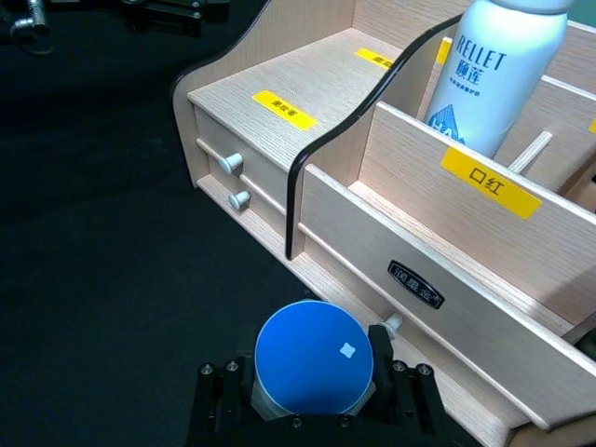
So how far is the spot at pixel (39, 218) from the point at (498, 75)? around 31.2 centimeters
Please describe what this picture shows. A gripper holds an object with a round blue top beside a light wood-grain organiser that has drawers, yellow labels and a pale blue bottle in one of its compartments.
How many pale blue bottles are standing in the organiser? One bottle.
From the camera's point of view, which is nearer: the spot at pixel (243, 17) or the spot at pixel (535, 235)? the spot at pixel (535, 235)
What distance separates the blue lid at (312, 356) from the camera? around 16.3 centimeters
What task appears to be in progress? The gripper appears to be placing an item into the organiser or removing one from it.
